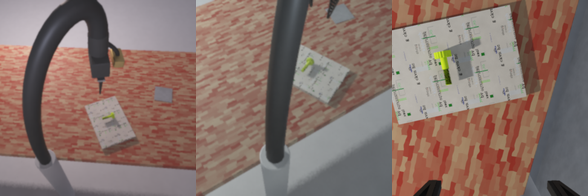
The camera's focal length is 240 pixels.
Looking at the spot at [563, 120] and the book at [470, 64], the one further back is the spot at [563, 120].
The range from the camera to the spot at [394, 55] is 405 millimeters.
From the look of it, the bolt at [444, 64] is 396 millimeters from the camera.
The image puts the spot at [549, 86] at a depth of 452 millimeters.
